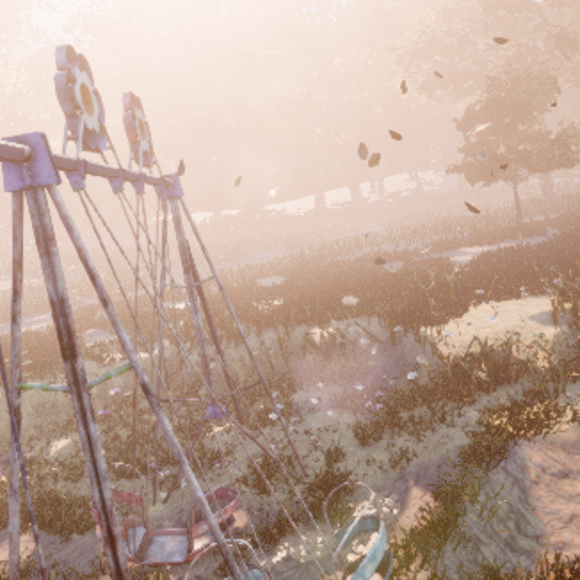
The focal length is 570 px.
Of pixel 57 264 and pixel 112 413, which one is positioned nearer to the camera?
pixel 57 264

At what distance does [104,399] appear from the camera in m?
18.4

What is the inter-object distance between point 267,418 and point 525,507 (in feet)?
22.9

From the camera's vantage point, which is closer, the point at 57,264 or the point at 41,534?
the point at 57,264

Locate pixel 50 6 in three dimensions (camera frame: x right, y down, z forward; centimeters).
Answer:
(-2265, -2694, 5268)

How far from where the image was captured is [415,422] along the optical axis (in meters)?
12.0

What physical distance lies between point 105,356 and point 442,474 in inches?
541

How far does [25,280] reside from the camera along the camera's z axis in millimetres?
47875

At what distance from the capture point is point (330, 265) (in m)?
33.1

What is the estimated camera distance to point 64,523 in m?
11.3

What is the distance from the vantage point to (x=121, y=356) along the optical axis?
20.4 meters

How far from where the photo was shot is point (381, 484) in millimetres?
10778

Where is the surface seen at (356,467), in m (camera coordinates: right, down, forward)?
(1.32, 3.47, 11.44)

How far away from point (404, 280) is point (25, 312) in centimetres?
2648

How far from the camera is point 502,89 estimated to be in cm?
3113

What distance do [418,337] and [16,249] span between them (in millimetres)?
12042

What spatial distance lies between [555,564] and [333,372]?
10.1 meters

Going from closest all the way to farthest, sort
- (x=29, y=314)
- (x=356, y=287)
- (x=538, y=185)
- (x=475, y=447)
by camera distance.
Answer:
(x=475, y=447)
(x=356, y=287)
(x=29, y=314)
(x=538, y=185)

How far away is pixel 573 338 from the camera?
13966 mm

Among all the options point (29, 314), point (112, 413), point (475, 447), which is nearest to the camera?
point (475, 447)

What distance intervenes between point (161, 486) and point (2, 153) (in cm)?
945

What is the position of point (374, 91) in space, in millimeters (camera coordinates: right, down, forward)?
(9980, -23554, 66048)

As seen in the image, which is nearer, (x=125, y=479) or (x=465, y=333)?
(x=125, y=479)
